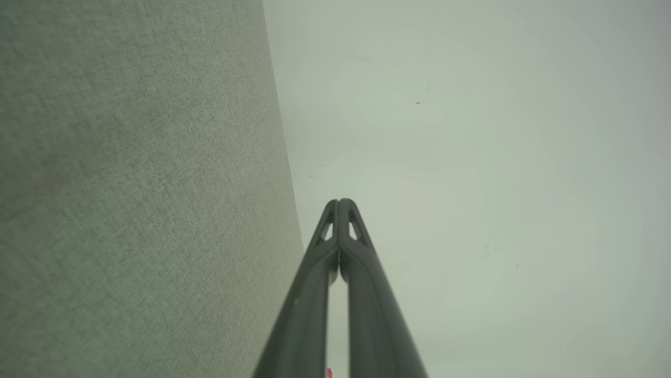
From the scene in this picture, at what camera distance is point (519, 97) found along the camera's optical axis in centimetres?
46.5

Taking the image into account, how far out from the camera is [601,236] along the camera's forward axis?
1.885 feet

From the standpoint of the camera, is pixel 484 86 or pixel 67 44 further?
pixel 484 86

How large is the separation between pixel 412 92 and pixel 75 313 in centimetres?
52.2

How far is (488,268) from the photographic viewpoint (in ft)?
2.058

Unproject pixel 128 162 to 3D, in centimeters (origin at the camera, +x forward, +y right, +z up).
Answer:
(14.9, -12.5, 2.3)

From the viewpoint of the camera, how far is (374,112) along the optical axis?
49.9 centimetres

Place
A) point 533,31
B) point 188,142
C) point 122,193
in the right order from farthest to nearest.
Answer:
point 533,31 > point 188,142 > point 122,193

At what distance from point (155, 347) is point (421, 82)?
1.719 ft

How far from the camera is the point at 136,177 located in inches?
6.06

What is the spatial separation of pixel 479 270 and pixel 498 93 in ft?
1.360

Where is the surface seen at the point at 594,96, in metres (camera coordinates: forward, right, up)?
(0.451, 0.481, 0.194)

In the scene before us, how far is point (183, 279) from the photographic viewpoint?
198 millimetres

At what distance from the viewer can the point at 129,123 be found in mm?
148

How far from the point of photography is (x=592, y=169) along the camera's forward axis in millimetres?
507

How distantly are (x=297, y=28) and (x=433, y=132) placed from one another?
322 mm

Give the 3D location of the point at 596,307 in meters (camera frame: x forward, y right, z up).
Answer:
(0.654, 0.705, -0.292)

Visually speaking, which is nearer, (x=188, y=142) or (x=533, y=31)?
(x=188, y=142)

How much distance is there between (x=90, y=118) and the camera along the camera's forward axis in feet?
0.413

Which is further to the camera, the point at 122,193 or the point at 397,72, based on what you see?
the point at 397,72

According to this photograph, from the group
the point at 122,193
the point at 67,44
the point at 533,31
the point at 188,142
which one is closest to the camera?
the point at 67,44

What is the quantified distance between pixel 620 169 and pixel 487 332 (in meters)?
0.518

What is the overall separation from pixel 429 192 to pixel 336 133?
0.780 feet
